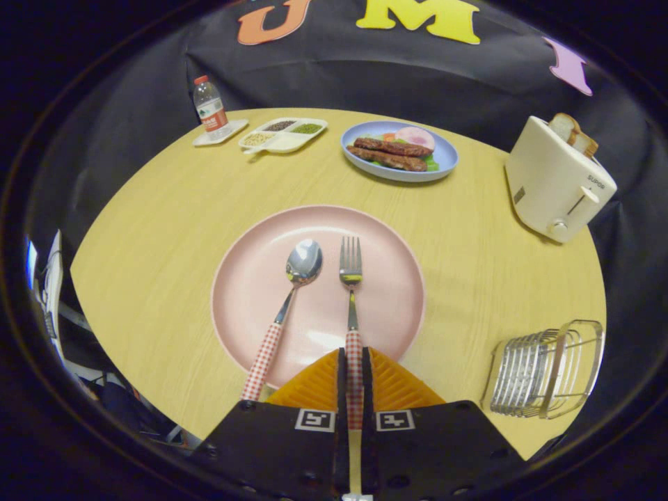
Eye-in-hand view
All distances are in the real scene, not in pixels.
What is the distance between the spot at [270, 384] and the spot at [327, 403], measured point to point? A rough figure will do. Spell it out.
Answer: Nine centimetres.
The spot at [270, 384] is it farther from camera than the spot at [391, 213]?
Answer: Nope.
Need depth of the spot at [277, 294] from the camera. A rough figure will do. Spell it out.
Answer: Twenty-one centimetres.
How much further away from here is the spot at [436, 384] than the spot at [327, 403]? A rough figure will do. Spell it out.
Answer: Seven centimetres.
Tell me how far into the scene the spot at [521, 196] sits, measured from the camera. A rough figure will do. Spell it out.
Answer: Twenty-four centimetres.
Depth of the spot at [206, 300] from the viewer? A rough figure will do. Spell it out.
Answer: Twenty-one centimetres.
